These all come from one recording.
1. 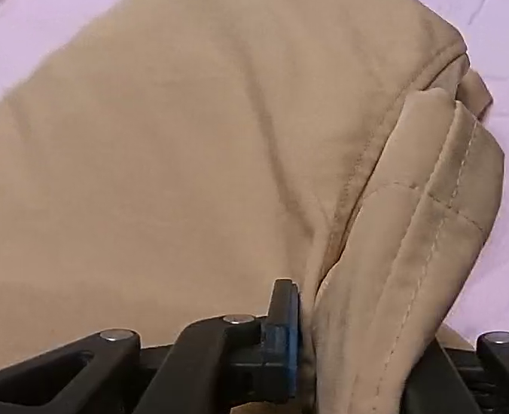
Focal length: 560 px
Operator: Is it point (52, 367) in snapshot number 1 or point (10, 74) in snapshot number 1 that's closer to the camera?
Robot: The nearer one is point (52, 367) in snapshot number 1.
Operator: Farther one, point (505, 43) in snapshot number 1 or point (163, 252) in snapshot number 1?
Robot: Point (505, 43) in snapshot number 1 is further away.
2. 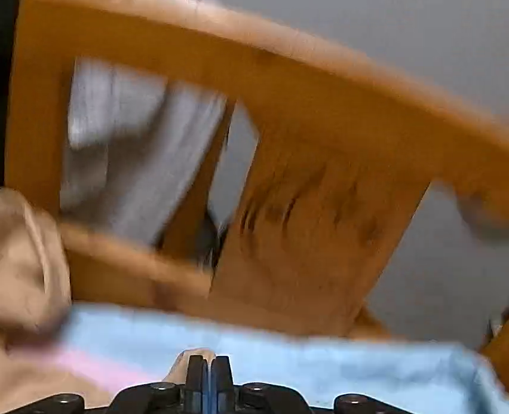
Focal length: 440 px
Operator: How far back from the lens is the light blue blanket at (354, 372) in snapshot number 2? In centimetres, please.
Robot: About 32.8 centimeters from the camera.
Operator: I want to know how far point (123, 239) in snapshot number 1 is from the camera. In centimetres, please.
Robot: Point (123, 239) in snapshot number 1 sits about 17.9 centimeters away.
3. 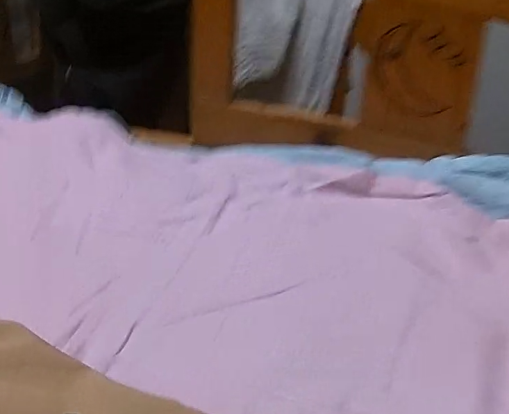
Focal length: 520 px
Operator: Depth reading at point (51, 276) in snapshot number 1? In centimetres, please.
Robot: That's 17.4 centimeters.
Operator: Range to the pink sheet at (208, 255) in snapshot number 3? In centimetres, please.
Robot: Roughly 39.5 centimeters.
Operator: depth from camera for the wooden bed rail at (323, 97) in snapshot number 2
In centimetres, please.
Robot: Depth: 28.1 centimeters.
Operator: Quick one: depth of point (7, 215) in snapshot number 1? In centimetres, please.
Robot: Roughly 19.0 centimeters from the viewpoint.
